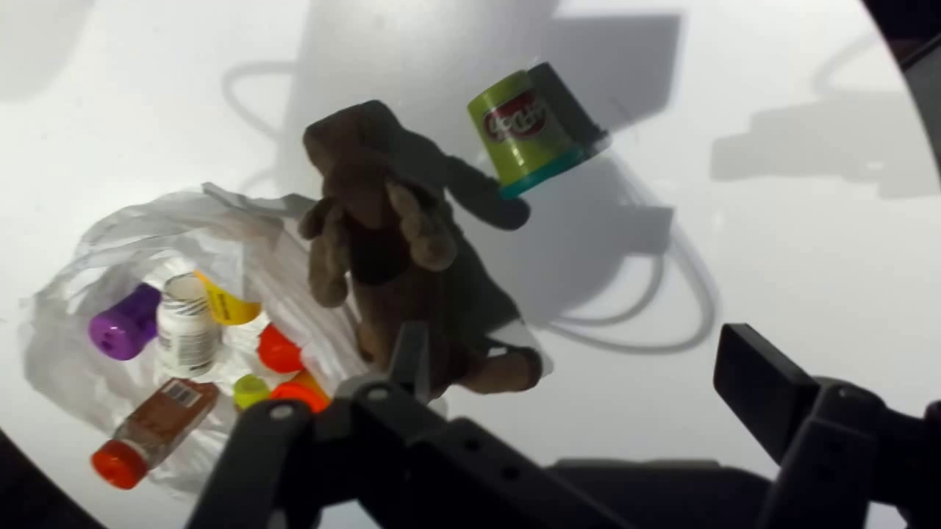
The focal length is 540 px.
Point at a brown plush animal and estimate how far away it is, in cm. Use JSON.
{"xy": [377, 228], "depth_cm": 31.9}
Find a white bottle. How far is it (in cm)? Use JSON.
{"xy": [187, 328], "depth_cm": 43.1}
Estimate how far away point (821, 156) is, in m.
0.29
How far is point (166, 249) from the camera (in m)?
0.34
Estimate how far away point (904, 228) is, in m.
0.29
